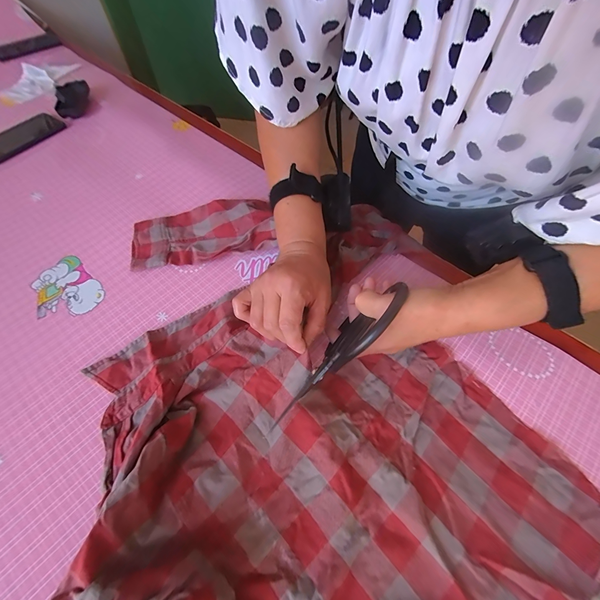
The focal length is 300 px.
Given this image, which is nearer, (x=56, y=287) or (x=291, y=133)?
(x=291, y=133)

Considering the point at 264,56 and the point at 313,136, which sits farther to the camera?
the point at 313,136

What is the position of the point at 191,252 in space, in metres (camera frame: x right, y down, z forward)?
(-0.159, -0.069, 0.436)

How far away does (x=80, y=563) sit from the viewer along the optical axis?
0.723ft

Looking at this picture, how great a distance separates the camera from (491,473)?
0.302 m

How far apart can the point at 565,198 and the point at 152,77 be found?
67.40 inches

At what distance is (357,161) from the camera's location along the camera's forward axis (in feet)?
1.923

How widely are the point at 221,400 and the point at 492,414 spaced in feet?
0.978

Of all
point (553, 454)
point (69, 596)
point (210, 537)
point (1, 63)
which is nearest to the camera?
point (69, 596)

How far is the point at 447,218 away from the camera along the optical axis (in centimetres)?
59.6

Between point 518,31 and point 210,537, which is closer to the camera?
point 518,31

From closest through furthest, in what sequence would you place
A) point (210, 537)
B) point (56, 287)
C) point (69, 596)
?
point (69, 596) < point (210, 537) < point (56, 287)

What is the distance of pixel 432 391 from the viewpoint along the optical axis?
342 millimetres

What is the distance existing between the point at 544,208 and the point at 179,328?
0.391 meters

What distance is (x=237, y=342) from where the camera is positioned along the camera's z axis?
35.0cm

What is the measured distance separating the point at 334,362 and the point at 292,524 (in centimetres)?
15.6

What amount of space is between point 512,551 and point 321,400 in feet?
0.694

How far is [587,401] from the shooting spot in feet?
1.113

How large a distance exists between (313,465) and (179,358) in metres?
0.192

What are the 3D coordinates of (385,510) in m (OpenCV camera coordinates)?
(0.082, 0.201, 0.285)

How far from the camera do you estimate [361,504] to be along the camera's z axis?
285 mm

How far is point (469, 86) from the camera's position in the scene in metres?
0.206

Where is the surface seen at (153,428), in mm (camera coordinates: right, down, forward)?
(-145, 128, 295)
